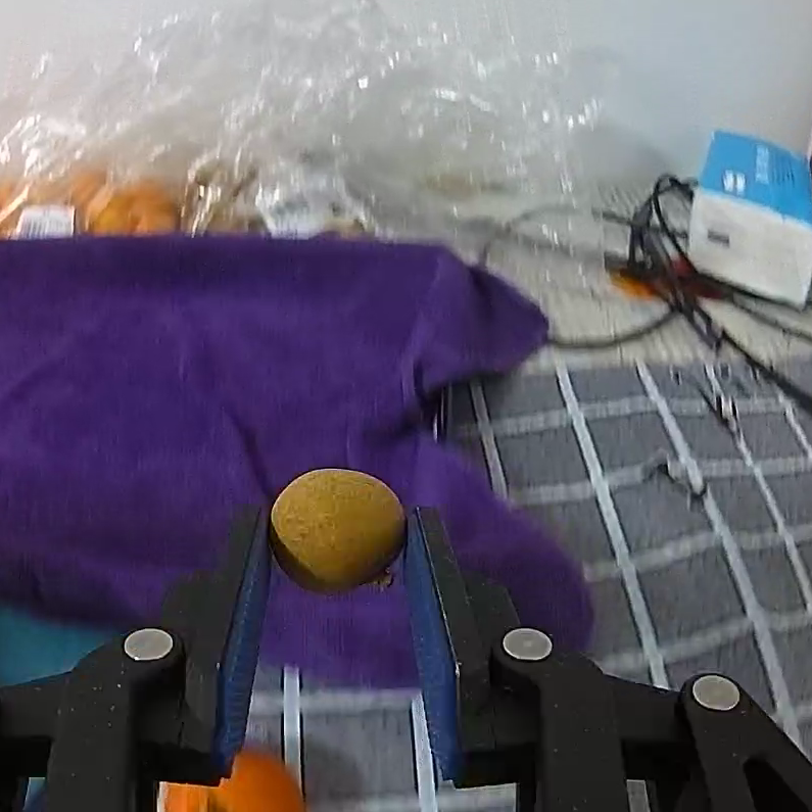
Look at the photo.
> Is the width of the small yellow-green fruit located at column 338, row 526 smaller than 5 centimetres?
Yes
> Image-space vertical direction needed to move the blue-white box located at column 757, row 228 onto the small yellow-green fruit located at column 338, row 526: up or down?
down
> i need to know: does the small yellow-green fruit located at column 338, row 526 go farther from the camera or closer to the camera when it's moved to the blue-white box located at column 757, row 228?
farther
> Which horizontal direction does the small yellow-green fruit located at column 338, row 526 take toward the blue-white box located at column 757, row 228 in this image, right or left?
right
